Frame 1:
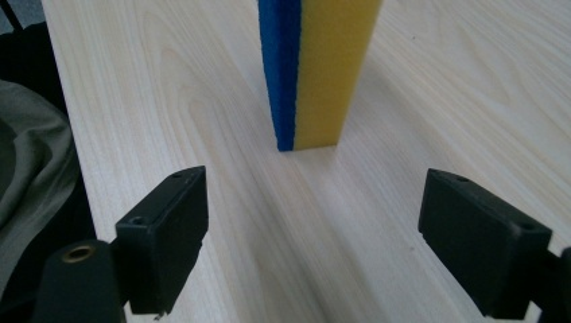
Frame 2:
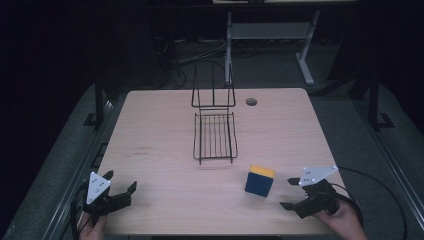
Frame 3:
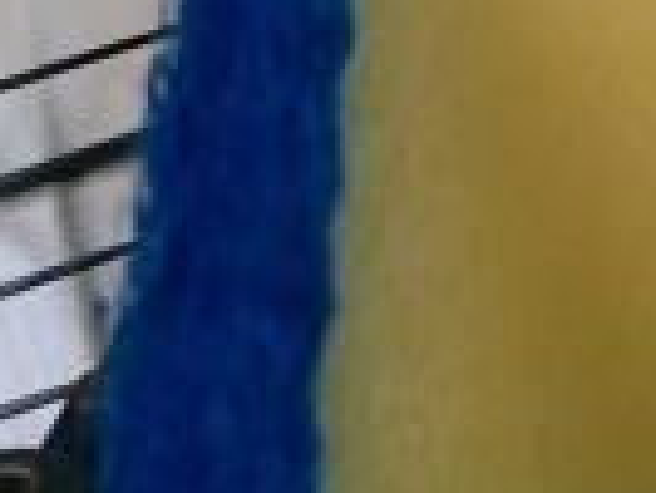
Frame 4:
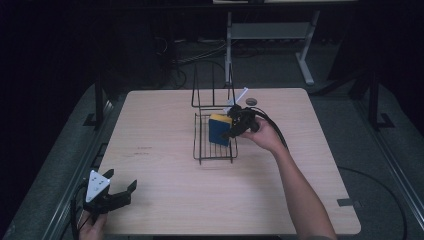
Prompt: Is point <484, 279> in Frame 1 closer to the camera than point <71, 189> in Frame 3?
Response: yes

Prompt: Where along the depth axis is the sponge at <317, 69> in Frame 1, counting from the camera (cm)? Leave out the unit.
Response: 10.9

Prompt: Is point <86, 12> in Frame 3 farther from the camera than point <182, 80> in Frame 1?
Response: yes

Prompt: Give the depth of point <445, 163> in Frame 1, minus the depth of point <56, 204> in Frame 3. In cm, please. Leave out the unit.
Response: -4.5

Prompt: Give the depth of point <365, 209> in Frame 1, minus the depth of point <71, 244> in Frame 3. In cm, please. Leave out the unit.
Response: -5.2

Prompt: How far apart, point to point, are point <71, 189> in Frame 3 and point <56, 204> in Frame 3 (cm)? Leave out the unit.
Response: 0.4

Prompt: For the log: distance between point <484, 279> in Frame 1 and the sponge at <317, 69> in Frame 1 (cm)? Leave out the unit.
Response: 8.3

